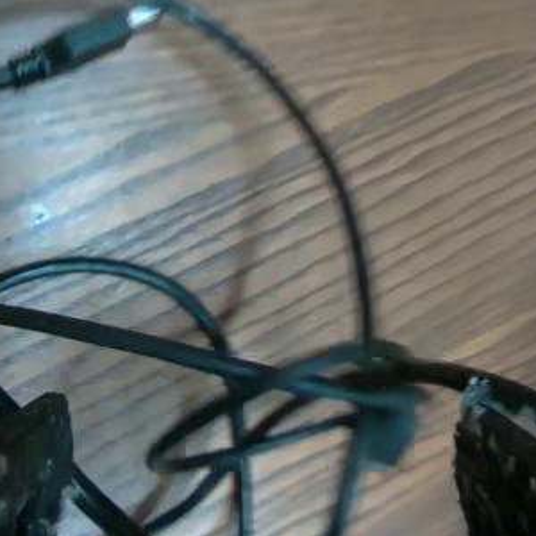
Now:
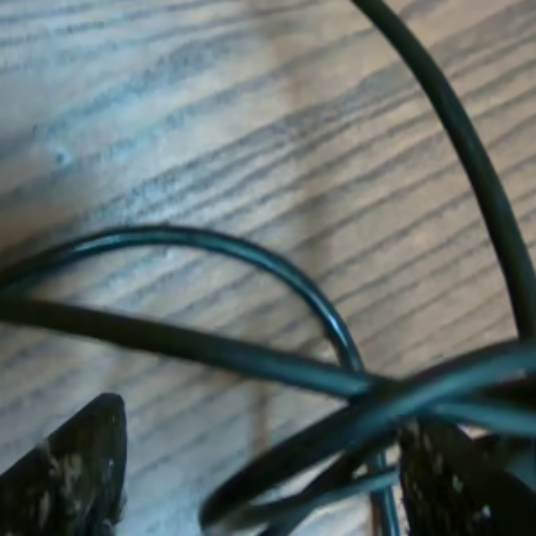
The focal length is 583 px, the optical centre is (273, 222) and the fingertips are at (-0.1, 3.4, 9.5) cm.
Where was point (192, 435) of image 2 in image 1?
[132, 425]
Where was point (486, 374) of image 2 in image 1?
[326, 362]
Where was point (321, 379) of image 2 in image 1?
[218, 365]
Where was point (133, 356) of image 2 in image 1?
[86, 365]
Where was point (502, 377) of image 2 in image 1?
[337, 365]
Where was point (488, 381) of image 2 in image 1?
[327, 367]
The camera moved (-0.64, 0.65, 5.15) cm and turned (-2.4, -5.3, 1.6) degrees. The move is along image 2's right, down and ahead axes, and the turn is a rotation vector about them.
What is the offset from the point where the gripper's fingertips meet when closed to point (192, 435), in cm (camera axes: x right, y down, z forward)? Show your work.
Same point in image 1: (132, 425)
Lens distortion: small
Without the rotation = (132, 425) rotated by (2.4, 5.3, -1.6) degrees = (195, 398)
Shift in y = 398 - 435 = -37 px
Pixels from centre = 398 - 222 = 176 px
Depth = (focal length · move down - pixels from centre · move ahead) / shift = (583 · 0.65 - 176 · 5.15) / (-37) = (378.95 - 906.4) / (-37) = -527.45 / (-37) = 14.3 cm
Right of the camera = (x - centre x) · depth / focal length = (192 - 273) · 14.3 / 583 = -2.0 cm
Down from the camera = (y - centre y) · depth / focal length = (435 - 222) · 14.3 / 583 = 5.2 cm
From the fingertips = (right, down, depth) - fingertips = (-2.0, 5.2, 14.3) - (-0.1, 3.4, 9.5) = (-1.9, 1.8, 4.8) cm
Between the fingers? no
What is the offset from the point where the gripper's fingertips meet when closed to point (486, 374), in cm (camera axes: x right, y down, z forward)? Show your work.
Same point in image 1: (326, 362)
Lens distortion: small
Without the rotation = (326, 362) rotated by (2.4, 5.3, -1.6) degrees = (384, 336)
Shift in x = 384 - 486 = -102 px
Pixels from centre = 384 - 273 = 111 px
Depth = (focal length · move right - pixels from centre · move ahead) / shift = (583 · (-0.64) - 111 · 5.15) / (-102) = (-373.12 - 571.65) / (-102) = -944.77 / (-102) = 9.3 cm
Right of the camera = (x - centre x) · depth / focal length = (486 - 273) · 9.3 / 583 = 3.4 cm
Down from the camera = (y - centre y) · depth / focal length = (374 - 222) · 9.3 / 583 = 2.4 cm
From the fingertips = (right, down, depth) - fingertips = (3.4, 2.4, 9.3) - (-0.1, 3.4, 9.5) = (3.5, -1.0, -0.2) cm
Between the fingers? maybe
